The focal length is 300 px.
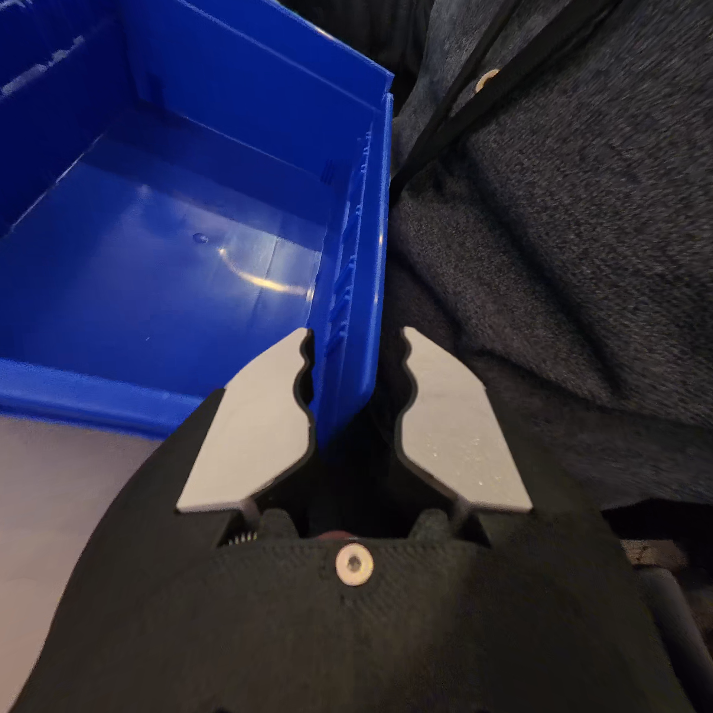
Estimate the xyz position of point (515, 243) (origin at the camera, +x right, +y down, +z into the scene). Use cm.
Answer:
(8.6, -6.2, 16.2)

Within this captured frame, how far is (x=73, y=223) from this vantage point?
193 mm

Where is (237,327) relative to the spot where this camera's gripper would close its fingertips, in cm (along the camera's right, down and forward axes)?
(-8.3, -1.0, 6.7)

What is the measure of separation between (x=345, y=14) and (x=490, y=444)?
0.438 meters

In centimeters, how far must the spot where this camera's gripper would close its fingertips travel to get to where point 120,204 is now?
20.6

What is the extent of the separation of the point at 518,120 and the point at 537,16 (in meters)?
0.055

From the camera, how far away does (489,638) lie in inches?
1.64

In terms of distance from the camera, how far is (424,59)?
0.236 meters

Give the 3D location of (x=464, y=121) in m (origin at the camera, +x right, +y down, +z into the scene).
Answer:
(0.062, -0.135, 0.172)

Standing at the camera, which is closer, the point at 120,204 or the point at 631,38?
the point at 631,38

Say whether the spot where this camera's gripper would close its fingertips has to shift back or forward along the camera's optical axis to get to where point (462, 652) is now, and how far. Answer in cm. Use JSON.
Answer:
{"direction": "back", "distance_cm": 10.2}

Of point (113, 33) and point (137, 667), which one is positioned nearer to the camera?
point (137, 667)

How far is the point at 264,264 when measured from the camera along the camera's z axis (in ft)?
0.785

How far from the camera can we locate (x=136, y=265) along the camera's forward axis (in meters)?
0.201

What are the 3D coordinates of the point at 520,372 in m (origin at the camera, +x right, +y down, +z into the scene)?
(0.095, 0.009, 0.173)

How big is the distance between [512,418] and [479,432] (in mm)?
12

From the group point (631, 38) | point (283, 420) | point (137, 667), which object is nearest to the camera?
point (137, 667)

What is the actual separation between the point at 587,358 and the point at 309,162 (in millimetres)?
292

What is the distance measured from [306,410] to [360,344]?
4.9cm

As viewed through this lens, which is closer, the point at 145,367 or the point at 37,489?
the point at 37,489

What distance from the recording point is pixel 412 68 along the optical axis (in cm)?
33.4

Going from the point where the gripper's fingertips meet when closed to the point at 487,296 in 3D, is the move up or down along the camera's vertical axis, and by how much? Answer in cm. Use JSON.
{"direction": "up", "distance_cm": 2.4}

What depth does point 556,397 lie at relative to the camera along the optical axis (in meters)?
0.167

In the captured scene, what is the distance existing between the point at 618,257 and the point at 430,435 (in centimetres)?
12.0

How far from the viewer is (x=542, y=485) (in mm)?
65

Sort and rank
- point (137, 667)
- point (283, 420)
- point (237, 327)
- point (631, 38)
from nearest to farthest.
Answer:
point (137, 667) → point (283, 420) → point (631, 38) → point (237, 327)

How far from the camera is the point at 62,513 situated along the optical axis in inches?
5.52
